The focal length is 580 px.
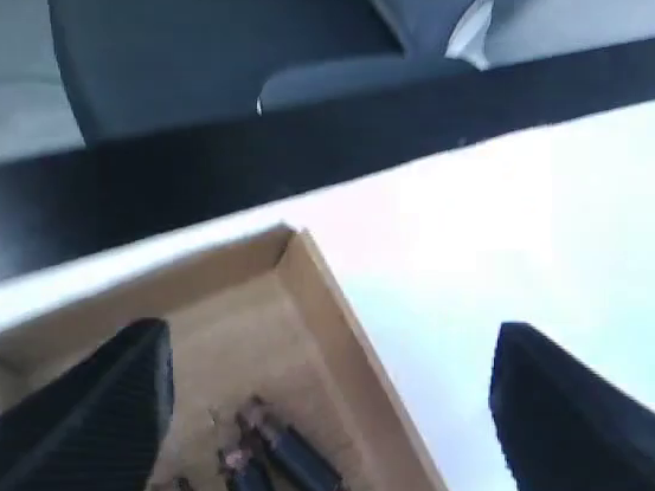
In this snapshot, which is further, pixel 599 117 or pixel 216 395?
pixel 599 117

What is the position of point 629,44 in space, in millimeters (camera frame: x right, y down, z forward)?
(263, -176, 505)

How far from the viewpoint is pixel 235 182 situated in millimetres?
349

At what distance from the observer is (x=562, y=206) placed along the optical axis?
15.82 inches

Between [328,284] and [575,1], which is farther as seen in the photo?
[575,1]

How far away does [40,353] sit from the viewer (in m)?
0.28

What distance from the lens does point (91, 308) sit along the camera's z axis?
0.27m

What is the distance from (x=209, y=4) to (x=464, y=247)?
60.7cm

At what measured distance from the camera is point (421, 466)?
10.47 inches

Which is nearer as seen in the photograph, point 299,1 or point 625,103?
point 625,103

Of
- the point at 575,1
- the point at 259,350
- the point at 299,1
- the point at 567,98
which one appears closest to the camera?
the point at 259,350

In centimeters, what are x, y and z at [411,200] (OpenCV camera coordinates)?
(5.4, -2.9, 37.3)

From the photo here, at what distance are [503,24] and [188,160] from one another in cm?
63.1

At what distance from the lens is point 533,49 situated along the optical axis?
78.6 centimetres

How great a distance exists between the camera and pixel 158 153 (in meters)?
0.34

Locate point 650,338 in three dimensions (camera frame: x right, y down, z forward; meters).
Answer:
(0.201, 0.058, 0.372)

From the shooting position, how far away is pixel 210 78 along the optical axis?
74.2 cm

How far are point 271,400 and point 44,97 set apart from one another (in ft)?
3.57

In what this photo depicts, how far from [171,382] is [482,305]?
0.859ft

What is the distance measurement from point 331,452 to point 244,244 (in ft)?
0.36

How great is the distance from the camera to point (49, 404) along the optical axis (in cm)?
8.4

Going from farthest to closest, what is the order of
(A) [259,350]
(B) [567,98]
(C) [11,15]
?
(C) [11,15]
(B) [567,98]
(A) [259,350]

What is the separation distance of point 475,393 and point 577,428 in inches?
9.90
